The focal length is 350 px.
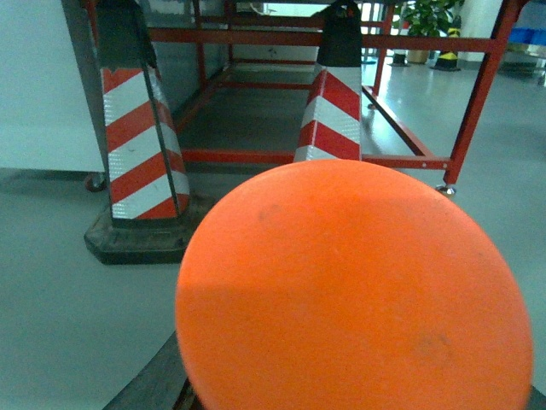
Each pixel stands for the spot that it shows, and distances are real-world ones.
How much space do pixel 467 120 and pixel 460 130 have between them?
0.063 metres

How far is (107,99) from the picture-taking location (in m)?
0.820

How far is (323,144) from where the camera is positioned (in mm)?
933

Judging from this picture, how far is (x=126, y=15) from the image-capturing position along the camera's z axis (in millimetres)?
771

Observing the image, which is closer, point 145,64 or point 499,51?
point 145,64

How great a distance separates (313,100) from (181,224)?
0.510 metres

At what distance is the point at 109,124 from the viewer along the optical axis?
33.36 inches

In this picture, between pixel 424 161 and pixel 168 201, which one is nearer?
pixel 168 201

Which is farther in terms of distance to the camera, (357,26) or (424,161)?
(424,161)

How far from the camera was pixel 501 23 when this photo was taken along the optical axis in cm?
103.5

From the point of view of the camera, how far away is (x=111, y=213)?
956 mm

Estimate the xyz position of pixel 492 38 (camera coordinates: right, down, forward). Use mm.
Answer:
(669, -544, 1064)

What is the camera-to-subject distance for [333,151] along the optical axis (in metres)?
0.945

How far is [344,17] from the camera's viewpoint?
2.750 feet

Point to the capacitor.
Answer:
(354,295)

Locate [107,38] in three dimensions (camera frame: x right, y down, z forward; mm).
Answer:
(-390, -396, 775)

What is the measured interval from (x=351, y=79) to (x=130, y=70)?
0.541 meters

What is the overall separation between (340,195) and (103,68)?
0.887 metres
